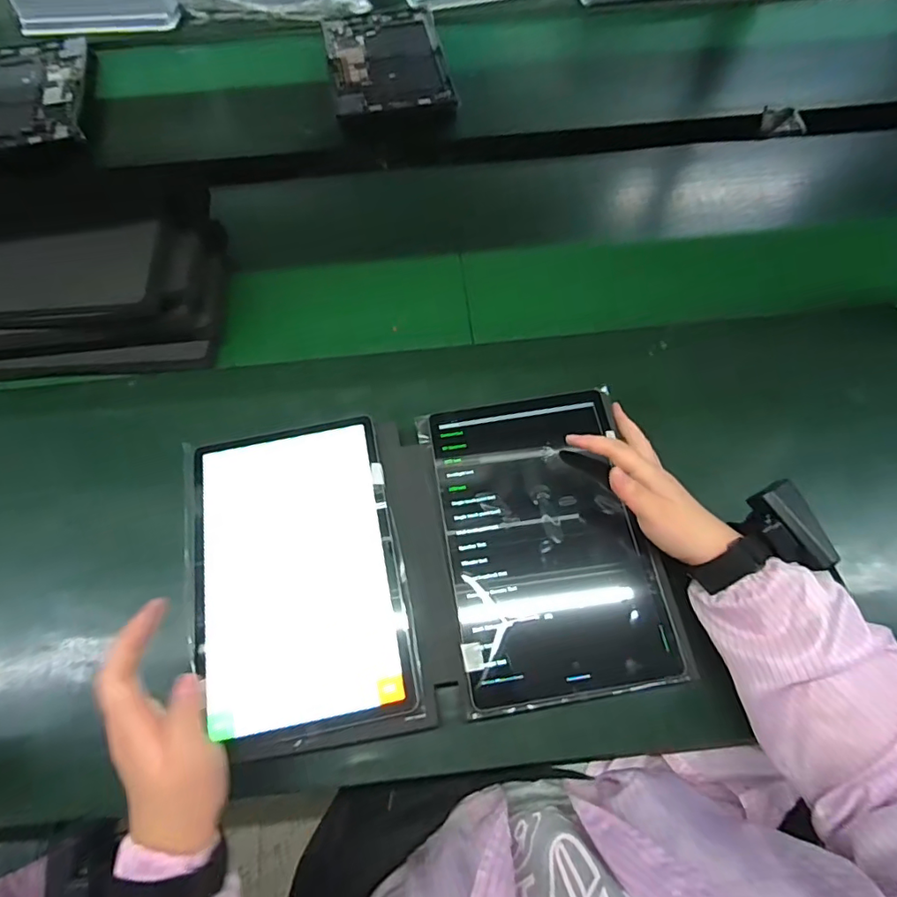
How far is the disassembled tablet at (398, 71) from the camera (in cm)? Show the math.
Opposite edges: (327, 63), (446, 63)
Real size ≈ 17.4 cm
Size in pixels = 446 - 327 = 119 px
Focal length ≈ 530 px
Distance = focal length × real size / size in pixels = 530 × 17.4 / 119 = 77.5 cm
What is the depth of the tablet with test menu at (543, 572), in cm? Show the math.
Opposite edges: (531, 399), (581, 699)
Real size ≈ 26.2 cm
Size in pixels = √((581 - 531)² + (699 - 399)²) = 304 px
Distance = focal length × real size / size in pixels = 530 × 26.2 / 304 = 45.7 cm
